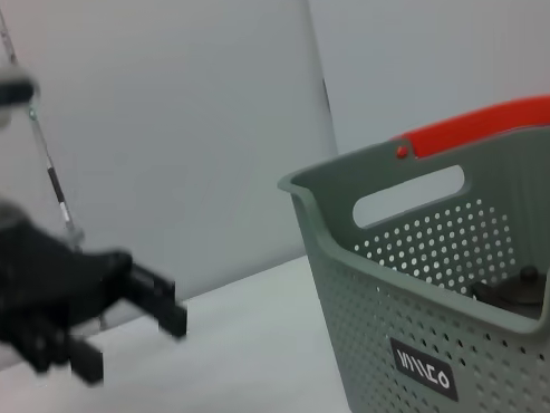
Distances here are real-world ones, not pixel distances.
The Euclidean distance from the point at (206, 27) to the point at (158, 3) measures 2.5 in.
As the crow flies, the point at (164, 373) to the point at (61, 205) is 10.4 in.
Measured from the camera, the closer of the point at (523, 229) and the point at (206, 27) is the point at (523, 229).
